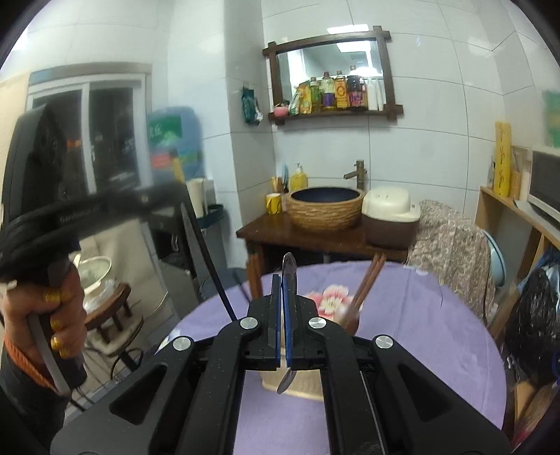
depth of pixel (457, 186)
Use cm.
Approximately 87.2 cm.

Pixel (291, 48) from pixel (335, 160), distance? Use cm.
Approximately 76.5 cm.

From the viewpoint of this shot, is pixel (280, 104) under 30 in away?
No.

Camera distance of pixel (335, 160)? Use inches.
Approximately 45.9 in.

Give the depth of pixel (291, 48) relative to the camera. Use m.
Approximately 0.966 m.

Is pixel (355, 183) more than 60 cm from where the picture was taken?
Yes.

